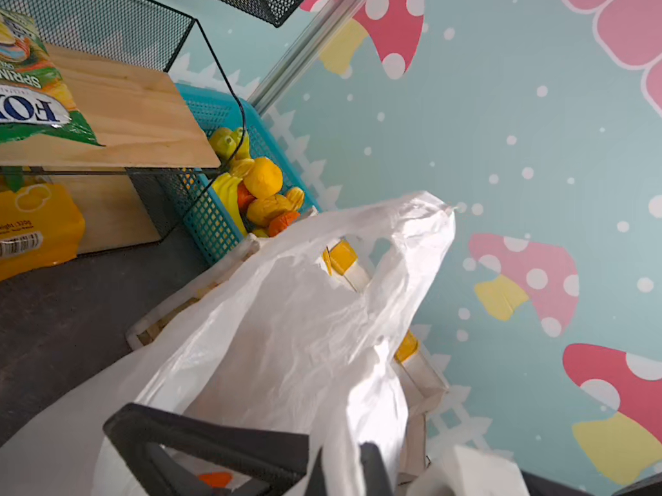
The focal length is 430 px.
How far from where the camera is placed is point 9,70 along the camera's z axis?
35.7 centimetres

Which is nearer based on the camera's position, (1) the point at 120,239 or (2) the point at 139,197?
(1) the point at 120,239

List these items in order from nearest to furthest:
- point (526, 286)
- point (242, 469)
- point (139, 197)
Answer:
1. point (242, 469)
2. point (139, 197)
3. point (526, 286)

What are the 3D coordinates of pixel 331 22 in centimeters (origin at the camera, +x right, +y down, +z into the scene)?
(0.2, -39.8, 79.5)

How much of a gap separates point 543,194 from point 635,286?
0.182 m

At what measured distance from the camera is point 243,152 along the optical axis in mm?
777

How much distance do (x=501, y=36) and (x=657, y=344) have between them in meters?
0.500

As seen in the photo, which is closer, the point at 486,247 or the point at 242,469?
the point at 242,469

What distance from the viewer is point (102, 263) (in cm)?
56.3

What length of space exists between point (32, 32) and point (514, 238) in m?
0.678

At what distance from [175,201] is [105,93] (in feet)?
0.745

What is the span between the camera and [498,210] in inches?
28.03

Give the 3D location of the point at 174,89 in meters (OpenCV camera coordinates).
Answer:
(-0.211, -0.202, 0.583)

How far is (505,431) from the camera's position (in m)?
0.755

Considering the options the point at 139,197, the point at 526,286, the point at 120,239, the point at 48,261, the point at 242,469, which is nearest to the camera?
the point at 242,469

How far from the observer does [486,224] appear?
724 mm

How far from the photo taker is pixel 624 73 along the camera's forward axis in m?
0.602

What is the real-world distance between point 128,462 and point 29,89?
338 millimetres

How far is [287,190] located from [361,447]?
782 millimetres

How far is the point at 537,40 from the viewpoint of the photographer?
2.131ft

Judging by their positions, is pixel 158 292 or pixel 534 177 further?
pixel 534 177

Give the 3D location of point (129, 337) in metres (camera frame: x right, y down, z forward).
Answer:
(-0.241, 0.099, 0.535)

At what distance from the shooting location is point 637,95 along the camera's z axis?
1.960 feet
